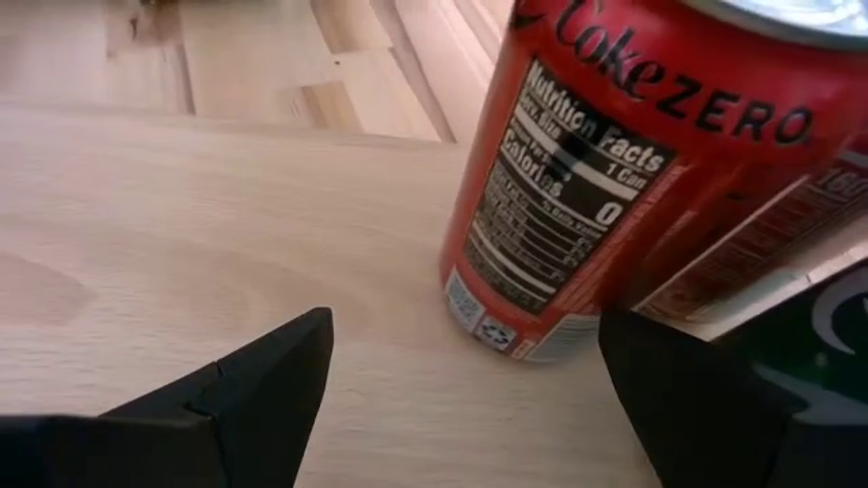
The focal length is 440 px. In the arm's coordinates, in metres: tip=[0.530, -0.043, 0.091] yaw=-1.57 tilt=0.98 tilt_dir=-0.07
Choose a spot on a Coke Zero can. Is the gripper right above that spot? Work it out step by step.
Coke Zero can: pixel (638, 176)
Spot straight below the gripper: (444, 388)
Offset right in the picture ≈ 0.022 m
Offset up in the picture ≈ 0.008 m
Picture right, in the arm's axes = (cos(yaw), sin(yaw)) = (cos(-1.57), sin(-1.57)) = (0.001, -1.000)
Picture up, in the arm's axes = (-sin(yaw), cos(yaw)) = (1.000, 0.001)
Move = offset right × picture right + offset up × picture up = 0.022 × (0.001, -1.000) + 0.008 × (1.000, 0.001) = (0.008, -0.022) m
Target = tip + move = (0.530, -0.043) + (0.008, -0.022) = (0.538, -0.065) m
Length of the move = √(0.008² + (-0.022)²) = 0.023 m
Lined up (within 0.02 m)? 0.023 ≥ 0.02, so no
